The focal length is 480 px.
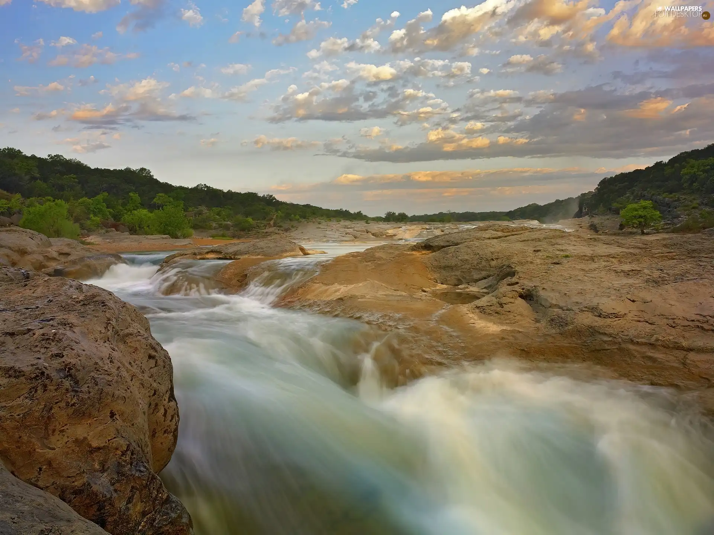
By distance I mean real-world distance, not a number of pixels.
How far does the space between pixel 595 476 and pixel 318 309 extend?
543 centimetres

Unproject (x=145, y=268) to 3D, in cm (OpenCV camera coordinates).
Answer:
(-851, 4, 1919)

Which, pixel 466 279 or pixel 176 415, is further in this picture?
pixel 466 279

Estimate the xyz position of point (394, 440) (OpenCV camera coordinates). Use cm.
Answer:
(38, 174, 479)

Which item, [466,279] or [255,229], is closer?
[466,279]

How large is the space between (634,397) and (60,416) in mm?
5379

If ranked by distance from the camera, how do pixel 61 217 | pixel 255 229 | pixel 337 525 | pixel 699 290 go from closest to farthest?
pixel 337 525
pixel 699 290
pixel 61 217
pixel 255 229

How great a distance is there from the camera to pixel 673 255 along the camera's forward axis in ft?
24.5

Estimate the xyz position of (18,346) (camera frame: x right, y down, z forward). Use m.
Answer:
(-1.97, 0.46, 2.78)

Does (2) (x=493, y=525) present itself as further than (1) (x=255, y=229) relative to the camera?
No

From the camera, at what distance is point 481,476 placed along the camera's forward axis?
4.48 meters

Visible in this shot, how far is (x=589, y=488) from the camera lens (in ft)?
14.0

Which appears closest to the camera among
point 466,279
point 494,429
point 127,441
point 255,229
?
point 127,441

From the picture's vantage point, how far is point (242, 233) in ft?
200

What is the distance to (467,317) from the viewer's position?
711 cm

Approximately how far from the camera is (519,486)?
4352 mm

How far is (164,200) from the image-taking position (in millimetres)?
75875

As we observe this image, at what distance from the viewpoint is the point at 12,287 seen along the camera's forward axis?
418 cm

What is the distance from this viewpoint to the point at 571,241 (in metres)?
9.30

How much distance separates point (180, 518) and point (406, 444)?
2450mm

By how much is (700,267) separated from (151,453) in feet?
23.2

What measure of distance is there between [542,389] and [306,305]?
16.1ft

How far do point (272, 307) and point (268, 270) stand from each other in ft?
7.07
